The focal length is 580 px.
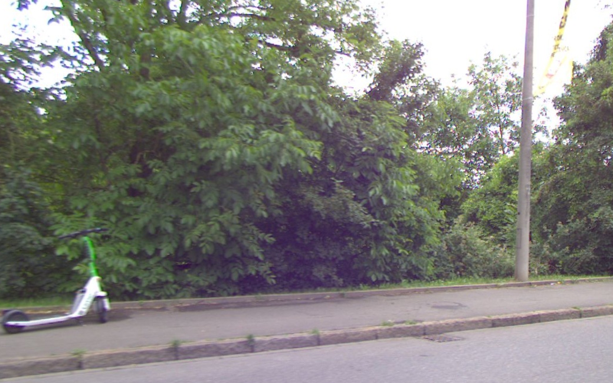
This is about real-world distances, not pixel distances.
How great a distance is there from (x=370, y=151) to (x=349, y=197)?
9.63ft

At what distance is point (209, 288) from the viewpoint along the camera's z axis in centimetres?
1026

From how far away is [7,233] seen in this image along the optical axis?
876 cm

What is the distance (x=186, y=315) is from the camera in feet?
25.8

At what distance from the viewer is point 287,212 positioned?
11303mm

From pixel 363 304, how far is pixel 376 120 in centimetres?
352

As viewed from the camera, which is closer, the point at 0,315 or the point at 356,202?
the point at 0,315

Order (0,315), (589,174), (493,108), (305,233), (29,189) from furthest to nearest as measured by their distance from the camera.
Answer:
(493,108), (589,174), (305,233), (29,189), (0,315)

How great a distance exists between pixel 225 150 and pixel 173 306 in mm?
2339

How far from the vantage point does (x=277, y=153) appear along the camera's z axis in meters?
8.42

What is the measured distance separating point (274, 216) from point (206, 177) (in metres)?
1.48

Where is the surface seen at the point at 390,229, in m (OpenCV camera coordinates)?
(1.73, 0.76, 11.87)

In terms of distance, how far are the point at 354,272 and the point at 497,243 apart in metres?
6.02

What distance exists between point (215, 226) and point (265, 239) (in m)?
1.16

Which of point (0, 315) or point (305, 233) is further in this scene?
point (305, 233)

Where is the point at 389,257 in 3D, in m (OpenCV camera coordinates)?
(1.68, 1.26, 11.57)

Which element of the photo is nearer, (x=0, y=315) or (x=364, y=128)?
(x=0, y=315)

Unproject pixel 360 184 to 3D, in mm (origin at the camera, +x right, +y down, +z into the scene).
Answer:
(1074, -131, 11396)

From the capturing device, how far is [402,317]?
8053 mm

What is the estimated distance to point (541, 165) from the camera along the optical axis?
19417 mm

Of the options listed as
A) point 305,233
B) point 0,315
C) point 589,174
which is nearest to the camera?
point 0,315

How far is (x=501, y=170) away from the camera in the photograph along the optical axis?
1961 cm

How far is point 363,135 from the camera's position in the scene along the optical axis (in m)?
10.6
